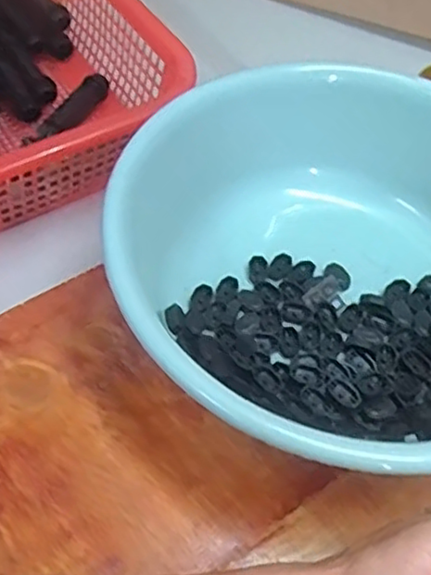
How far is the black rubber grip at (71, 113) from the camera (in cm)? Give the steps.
Edges: (27, 144), (100, 74)
Actual size ≈ 9.2 cm
Apparent size = sqrt((100 - 27)^2 + (144 - 74)^2) = 101 px
Focal length ≈ 670 px
Distance = focal length * actual size / apparent size = 670 * 9.2 / 101 = 61.0 cm
